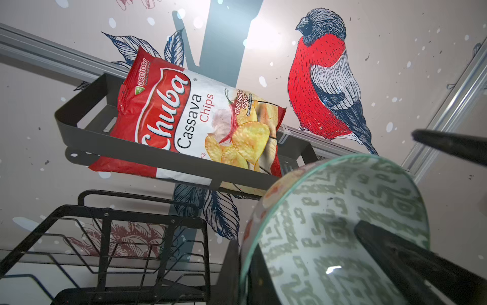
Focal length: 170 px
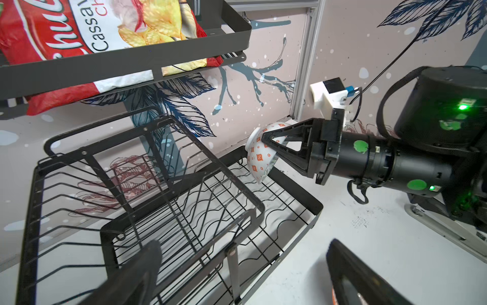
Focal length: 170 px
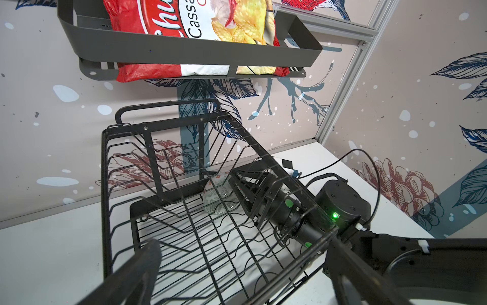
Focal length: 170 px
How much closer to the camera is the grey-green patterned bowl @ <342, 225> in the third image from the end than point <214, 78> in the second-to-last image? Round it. 40 centimetres
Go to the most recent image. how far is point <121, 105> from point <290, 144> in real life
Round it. 64 centimetres
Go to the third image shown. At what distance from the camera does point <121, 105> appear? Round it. 38 centimetres
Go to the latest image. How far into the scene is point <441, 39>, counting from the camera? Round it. 47 centimetres
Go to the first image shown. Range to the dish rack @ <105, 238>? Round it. 28 centimetres
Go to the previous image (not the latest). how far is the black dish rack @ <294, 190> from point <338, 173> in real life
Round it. 24 centimetres
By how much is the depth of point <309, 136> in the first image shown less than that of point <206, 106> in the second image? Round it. 15 centimetres
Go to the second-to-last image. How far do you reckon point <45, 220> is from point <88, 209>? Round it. 8 centimetres
